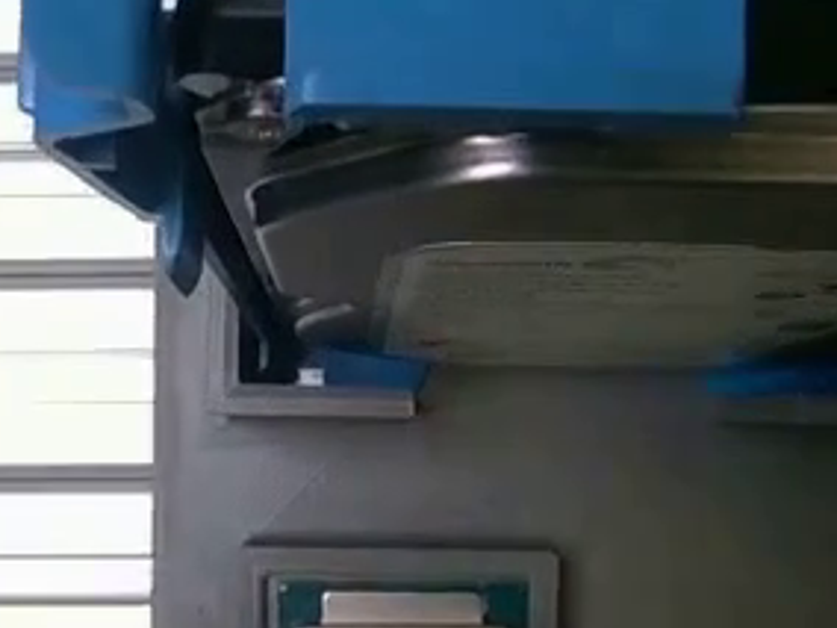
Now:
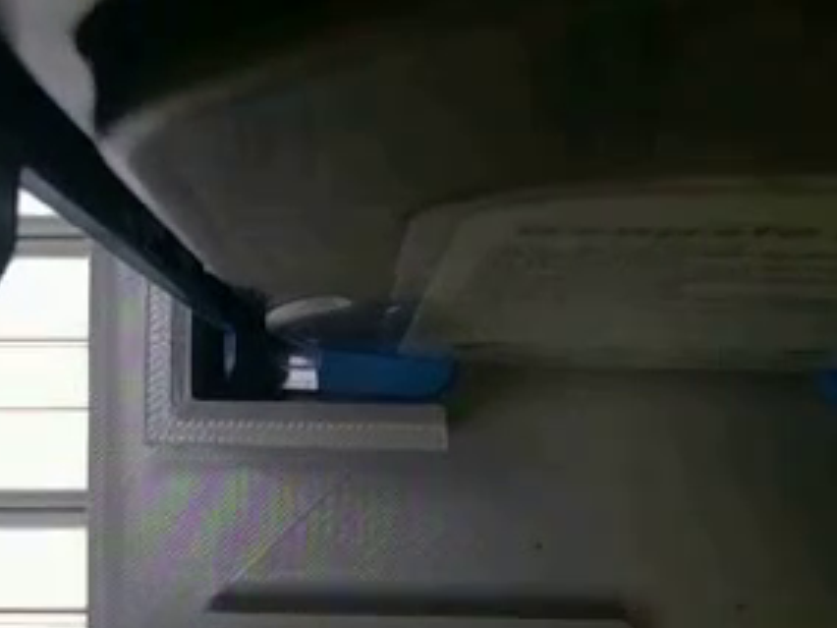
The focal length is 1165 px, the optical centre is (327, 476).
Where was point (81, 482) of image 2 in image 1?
[147, 457]
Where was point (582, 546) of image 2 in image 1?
[520, 498]
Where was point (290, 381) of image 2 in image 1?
[302, 380]
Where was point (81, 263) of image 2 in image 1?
[148, 293]
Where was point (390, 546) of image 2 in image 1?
[379, 500]
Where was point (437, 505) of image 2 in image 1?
[413, 469]
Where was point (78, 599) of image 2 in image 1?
[144, 547]
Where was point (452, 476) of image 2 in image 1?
[424, 447]
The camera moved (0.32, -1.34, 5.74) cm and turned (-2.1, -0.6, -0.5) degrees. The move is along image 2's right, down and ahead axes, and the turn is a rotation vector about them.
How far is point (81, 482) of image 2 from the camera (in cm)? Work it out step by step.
Match in image 1: (147, 457)
Lens distortion: small
Corrected for the turn = (147, 457) rotated by (2.1, 0.6, 0.5) degrees = (160, 413)
Parallax in x = 160 - 81 = 79 px
Pixels from centre = 160 - 327 = -167 px
Depth = (focal length × move right - pixels from centre × move ahead) / parallax = (1165 × 0.32 - (-167) × 5.74) / 79 = (372.8 - (-958.58)) / 79 = 1331.38 / 79 = 16.9 cm
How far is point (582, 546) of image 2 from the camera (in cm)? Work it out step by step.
Match in image 1: (520, 498)
Lens distortion: small
Corrected for the turn = (520, 498) rotated by (2.1, 0.6, 0.5) degrees = (533, 457)
Parallax in y = 457 - 546 = -89 px
Pixels from centre = 457 - 476 = -19 px
Depth = (focal length × move down - pixels from centre × move ahead) / parallax = (1165 × (-1.34) - (-19) × 5.74) / (-89) = (-1561.1 - (-109.06)) / (-89) = -1452.04 / (-89) = 16.3 cm
